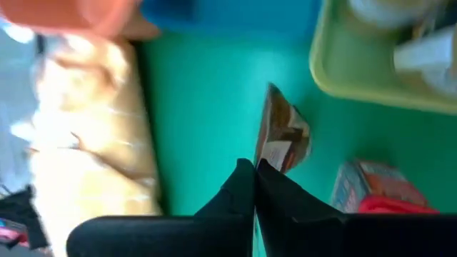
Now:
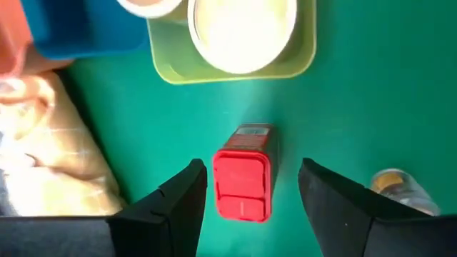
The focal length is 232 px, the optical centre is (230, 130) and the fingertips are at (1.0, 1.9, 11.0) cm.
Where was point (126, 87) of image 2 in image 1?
[217, 79]
